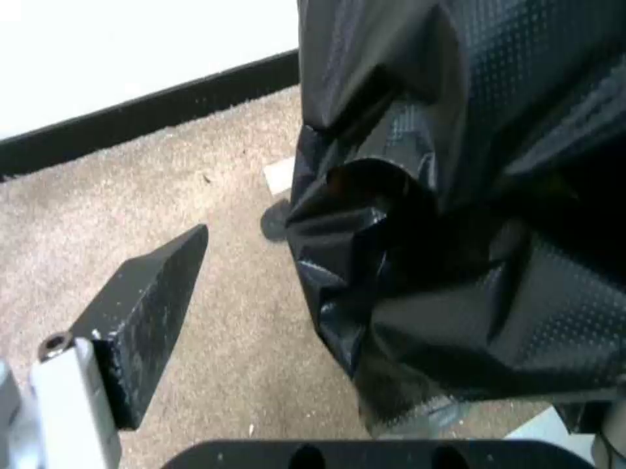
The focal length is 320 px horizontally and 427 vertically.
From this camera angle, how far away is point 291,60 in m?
0.605

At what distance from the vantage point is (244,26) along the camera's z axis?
54.9 centimetres

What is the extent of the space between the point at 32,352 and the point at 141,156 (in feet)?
0.893

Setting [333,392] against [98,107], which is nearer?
[333,392]

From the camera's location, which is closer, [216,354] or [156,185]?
[216,354]

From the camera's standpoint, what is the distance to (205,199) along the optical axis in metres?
0.478

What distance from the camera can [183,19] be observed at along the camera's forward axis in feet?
1.679

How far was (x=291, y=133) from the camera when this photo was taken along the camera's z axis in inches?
21.59

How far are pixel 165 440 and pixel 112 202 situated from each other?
30.8cm

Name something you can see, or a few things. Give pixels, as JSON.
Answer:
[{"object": "bag", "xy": [456, 214]}]

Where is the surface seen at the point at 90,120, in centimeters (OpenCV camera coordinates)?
(-37.5, -14.8, 53.5)

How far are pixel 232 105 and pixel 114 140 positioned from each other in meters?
0.212

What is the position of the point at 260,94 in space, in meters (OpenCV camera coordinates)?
(-0.099, -0.206, 0.612)

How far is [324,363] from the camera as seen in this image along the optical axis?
1.099 ft

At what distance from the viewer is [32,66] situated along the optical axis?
0.473m

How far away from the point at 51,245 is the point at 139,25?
0.922 ft

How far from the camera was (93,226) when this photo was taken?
463 mm
